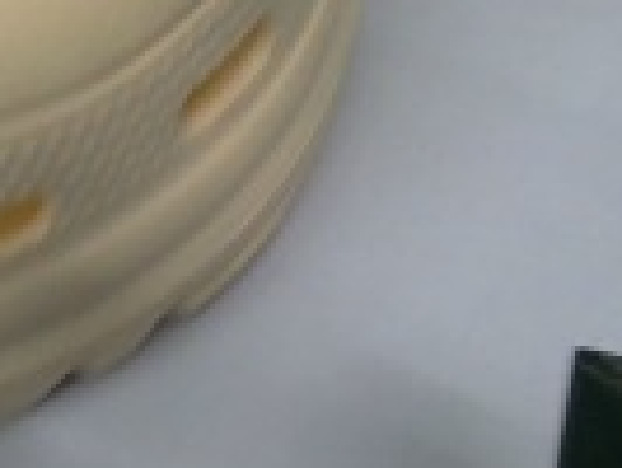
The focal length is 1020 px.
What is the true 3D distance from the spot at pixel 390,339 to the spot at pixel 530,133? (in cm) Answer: 4.6 cm.
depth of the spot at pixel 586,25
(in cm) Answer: 19.1 cm.
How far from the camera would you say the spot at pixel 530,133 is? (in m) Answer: 0.176 m.
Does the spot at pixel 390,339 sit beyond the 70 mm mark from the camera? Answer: Yes.
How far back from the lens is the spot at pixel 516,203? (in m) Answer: 0.168 m.
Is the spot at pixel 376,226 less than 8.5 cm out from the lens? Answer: No.
